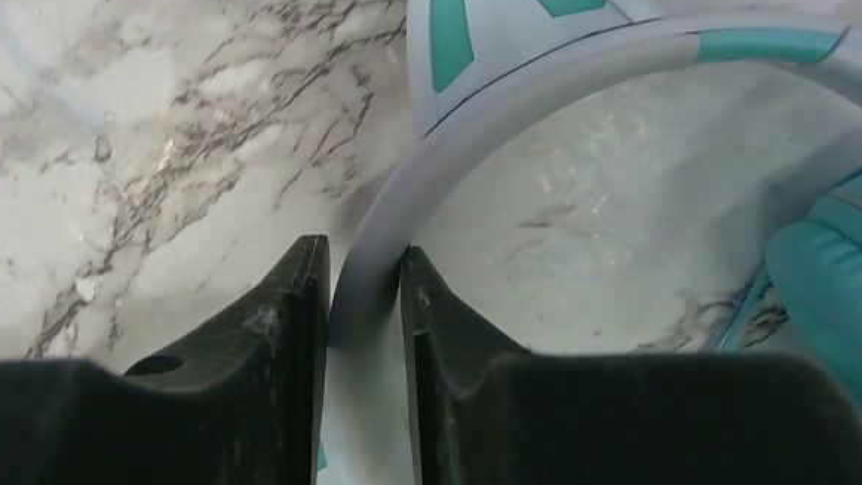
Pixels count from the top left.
If the image were wrongly displayed as its mirror image, which way would one look from the ear cup located at x=815, y=255 to find the teal headphones located at x=525, y=24, right or left? Return JSON.
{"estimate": "right"}
If a horizontal line swept down the image from its top edge, which would it touch first, the ear cup located at x=815, y=255 or the teal headphones located at x=525, y=24? Return JSON.
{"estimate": "the teal headphones"}
Which way does the teal headphones located at x=525, y=24 slide in the picture if it's pulled away from the ear cup located at x=815, y=255, left or right? Return JSON.
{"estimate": "left"}
